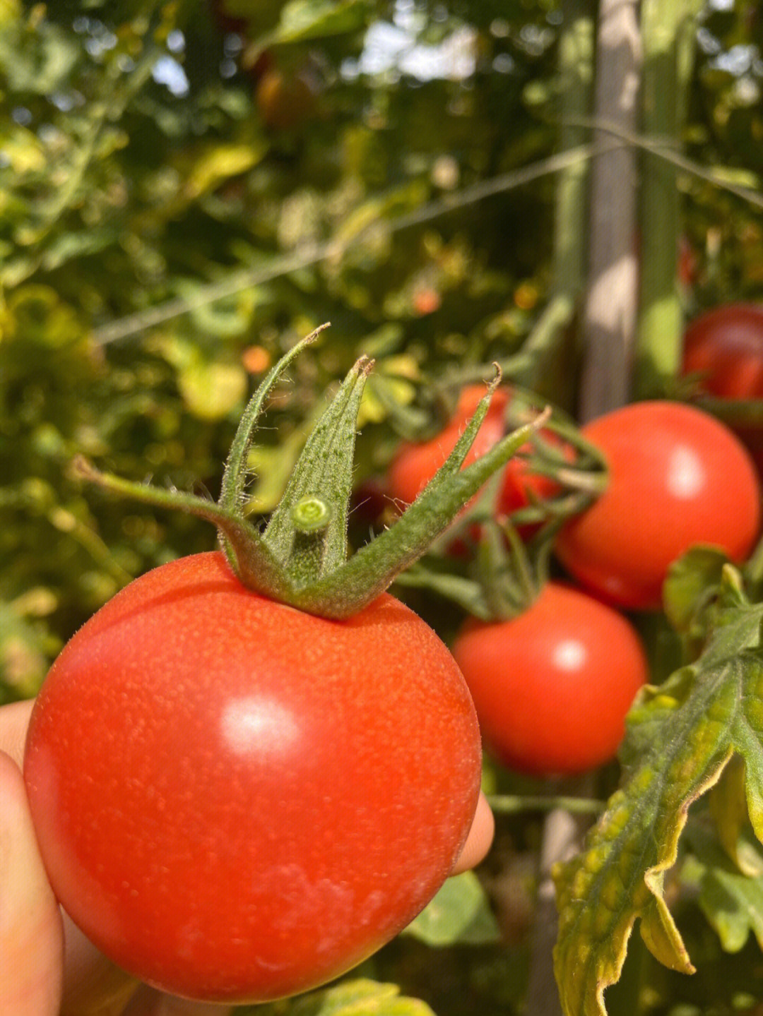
Question: How far do you reckon the tomato stem near x=322, y=504 is from the ripe tomato near x=247, y=781?
(a) 3.1 cm (b) 0.6 cm (c) 1.4 cm
Answer: (a) 3.1 cm

Question: What's the minimum gripper opening that fits around the ripe tomato near x=247, y=781?
(a) 2.9 cm (b) 4.8 cm
Answer: (b) 4.8 cm

Question: The tomato stem near x=322, y=504 — real length?
(a) 5.2 cm (b) 2.9 cm
Answer: (a) 5.2 cm

